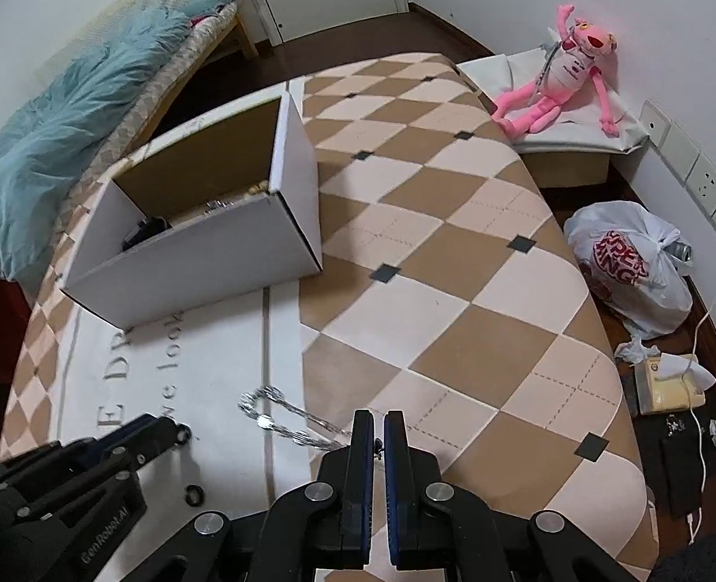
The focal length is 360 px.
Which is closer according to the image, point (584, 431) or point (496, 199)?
point (584, 431)

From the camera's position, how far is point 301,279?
22.1 centimetres

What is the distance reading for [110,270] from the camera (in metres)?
0.182

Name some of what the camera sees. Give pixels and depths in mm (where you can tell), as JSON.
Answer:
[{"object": "pink plush toy", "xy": [565, 77], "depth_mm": 583}, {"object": "silver chain bracelet", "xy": [268, 423]}, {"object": "plastic bag", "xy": [634, 267], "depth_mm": 439}]

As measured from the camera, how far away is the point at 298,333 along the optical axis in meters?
0.201

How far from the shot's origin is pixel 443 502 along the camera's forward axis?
0.226 feet

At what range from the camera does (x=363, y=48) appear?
1.543 metres

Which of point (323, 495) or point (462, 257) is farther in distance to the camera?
point (462, 257)

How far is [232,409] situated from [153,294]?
0.318ft

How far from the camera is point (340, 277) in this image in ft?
0.704

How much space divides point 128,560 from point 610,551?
0.922 ft

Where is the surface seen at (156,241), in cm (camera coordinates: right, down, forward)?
(-11.0, -3.0, 17.2)

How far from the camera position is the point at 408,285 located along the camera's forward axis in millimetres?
200

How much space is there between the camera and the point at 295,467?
0.528 feet

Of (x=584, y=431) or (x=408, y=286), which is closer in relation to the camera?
(x=584, y=431)

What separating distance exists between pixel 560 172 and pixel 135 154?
2.613 ft

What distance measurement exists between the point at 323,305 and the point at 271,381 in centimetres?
5.3

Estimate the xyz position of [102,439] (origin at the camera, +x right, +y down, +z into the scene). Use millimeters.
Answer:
(-140, 75, 143)
